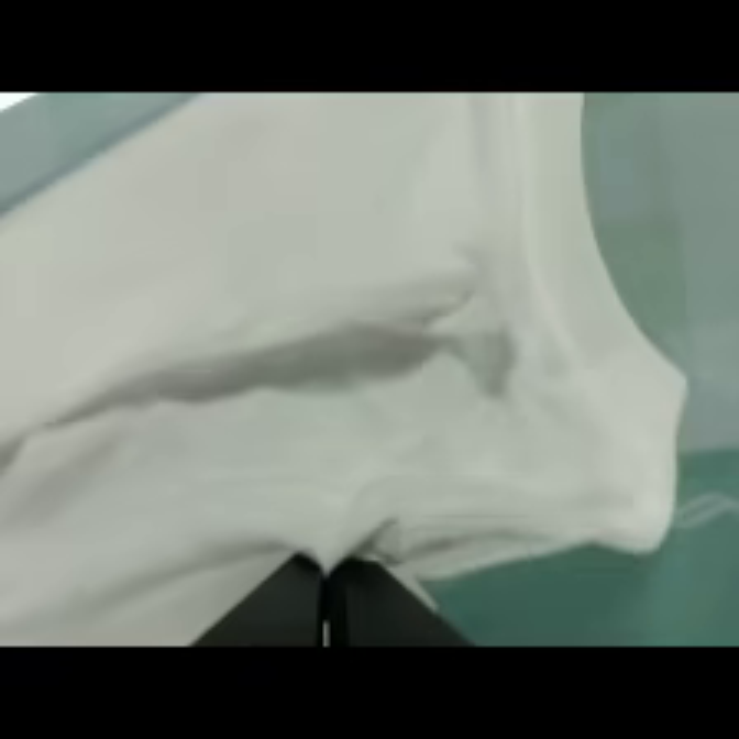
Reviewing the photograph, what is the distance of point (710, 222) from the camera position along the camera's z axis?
0.842 ft

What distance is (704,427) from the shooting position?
26.0 cm

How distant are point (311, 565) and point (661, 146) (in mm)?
197

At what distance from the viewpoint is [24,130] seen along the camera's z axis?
1.215 feet

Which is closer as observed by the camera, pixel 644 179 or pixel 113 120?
pixel 644 179

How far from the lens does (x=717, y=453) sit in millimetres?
258

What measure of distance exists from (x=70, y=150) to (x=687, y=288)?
27.6cm

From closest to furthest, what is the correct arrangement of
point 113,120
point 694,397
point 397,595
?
point 397,595
point 694,397
point 113,120

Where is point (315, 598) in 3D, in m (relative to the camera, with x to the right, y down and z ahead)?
(-0.001, 0.038, 0.153)

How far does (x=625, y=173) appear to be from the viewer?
0.878 ft

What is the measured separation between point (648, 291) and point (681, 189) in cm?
3.6

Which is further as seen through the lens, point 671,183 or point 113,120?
point 113,120

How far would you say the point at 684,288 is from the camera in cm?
26.1

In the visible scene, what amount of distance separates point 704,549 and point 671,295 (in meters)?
0.088

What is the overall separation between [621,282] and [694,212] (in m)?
0.031

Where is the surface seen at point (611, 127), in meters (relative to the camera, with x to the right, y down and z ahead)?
(0.103, -0.100, 0.268)

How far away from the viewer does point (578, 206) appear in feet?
0.894

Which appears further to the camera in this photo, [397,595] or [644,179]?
[644,179]

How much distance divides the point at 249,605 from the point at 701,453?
0.608 ft

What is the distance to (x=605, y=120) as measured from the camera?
0.269m

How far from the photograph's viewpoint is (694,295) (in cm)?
26.0

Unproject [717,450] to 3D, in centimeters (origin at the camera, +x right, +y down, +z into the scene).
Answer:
(13.5, 1.4, 25.8)

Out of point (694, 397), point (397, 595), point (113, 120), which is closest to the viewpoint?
point (397, 595)
